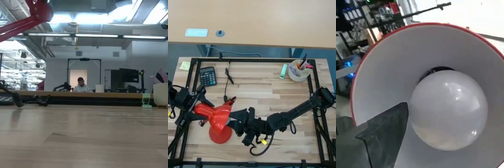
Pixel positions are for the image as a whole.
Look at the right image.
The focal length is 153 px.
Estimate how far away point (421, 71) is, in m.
0.13
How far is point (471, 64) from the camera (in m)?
0.12
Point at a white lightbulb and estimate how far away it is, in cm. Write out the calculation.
Position in the image: (449, 109)
Edge pixels: (433, 147), (463, 73)
Size in pixels = √((463 − 433)² + (147 − 73)²) = 80 px
Real size ≈ 5.8 cm
Depth = focal length × real size ÷ size in pixels = 153 × 5.8 ÷ 80 = 11.1 cm
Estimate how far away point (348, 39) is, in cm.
251.8
